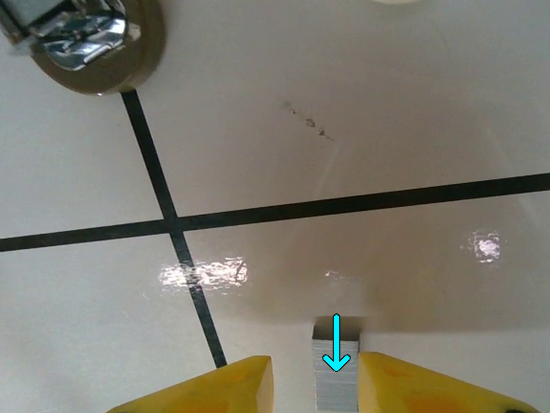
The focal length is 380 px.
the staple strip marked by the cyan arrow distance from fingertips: 2 centimeters
